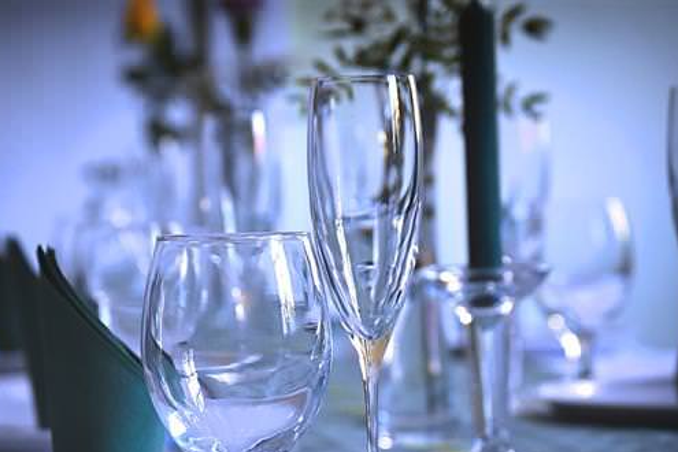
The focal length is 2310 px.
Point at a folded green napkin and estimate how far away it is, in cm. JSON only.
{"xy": [95, 412], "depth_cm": 124.2}
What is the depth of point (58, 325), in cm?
125.2
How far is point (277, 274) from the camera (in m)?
1.145
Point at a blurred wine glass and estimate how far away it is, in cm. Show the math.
Pixel: (585, 273)
Edge pixels: (577, 377), (591, 199)
Size in pixels = sqrt((591 - 577)^2 + (377 - 199)^2) = 179 px
Actual size ≈ 14.9 cm
Depth = focal length * actual size / size in pixels = 2310 * 14.9 / 179 = 192.3 cm
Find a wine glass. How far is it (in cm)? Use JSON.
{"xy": [366, 252], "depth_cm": 120.2}
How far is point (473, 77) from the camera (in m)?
1.532
